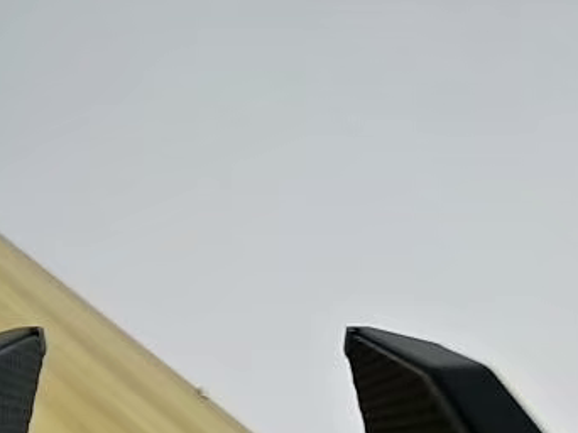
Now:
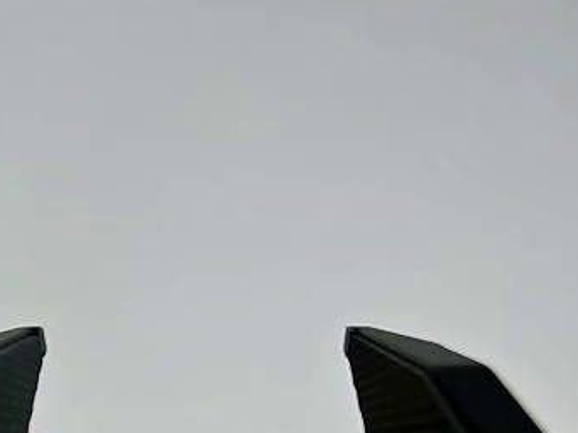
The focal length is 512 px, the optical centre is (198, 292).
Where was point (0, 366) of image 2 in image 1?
on the gripper
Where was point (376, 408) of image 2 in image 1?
on the gripper
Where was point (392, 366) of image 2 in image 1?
on the gripper
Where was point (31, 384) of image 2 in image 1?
on the gripper
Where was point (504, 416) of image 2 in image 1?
on the gripper
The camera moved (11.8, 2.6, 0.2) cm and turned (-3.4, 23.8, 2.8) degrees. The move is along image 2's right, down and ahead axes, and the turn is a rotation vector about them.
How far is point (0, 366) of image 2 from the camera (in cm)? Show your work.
Match in image 1: it moves with the camera, so can't triangulate
Estimated depth ≈ 8.2 cm
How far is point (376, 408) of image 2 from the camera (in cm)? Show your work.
Match in image 1: it moves with the camera, so can't triangulate
Estimated depth ≈ 8.8 cm
